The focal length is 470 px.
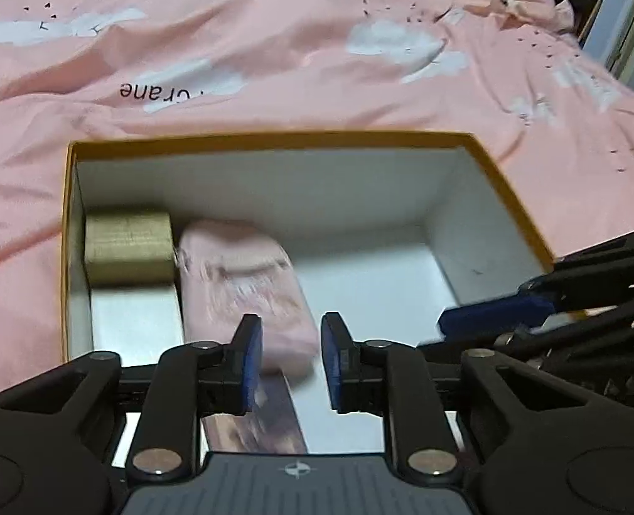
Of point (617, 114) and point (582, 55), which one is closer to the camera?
point (617, 114)

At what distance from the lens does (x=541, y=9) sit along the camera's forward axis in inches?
43.14

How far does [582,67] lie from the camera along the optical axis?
0.92 metres

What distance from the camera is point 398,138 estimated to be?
1.090 ft

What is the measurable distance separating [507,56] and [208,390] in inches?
38.32

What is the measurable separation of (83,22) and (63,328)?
54.6 cm

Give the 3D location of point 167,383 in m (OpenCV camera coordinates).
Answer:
(-0.028, 0.025, 0.085)

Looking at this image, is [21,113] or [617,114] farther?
[617,114]

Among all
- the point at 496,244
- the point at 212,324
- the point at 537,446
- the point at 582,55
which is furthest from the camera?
the point at 582,55

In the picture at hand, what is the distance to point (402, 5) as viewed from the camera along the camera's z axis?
0.81 meters

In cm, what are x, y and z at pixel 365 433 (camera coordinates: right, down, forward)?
(3.3, 12.0, 30.3)

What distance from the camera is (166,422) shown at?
0.07 metres

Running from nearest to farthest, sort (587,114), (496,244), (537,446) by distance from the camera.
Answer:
1. (537,446)
2. (496,244)
3. (587,114)

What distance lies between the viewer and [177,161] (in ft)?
0.94

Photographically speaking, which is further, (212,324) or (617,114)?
(617,114)

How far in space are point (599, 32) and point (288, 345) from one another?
355.7cm

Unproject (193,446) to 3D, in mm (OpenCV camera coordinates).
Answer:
(-19, 30, 67)

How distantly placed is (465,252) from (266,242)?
0.543 ft

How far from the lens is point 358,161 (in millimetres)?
338

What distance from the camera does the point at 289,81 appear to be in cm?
50.4

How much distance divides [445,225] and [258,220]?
0.536 ft

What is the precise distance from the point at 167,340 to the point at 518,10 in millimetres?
1176

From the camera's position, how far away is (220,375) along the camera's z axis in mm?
100
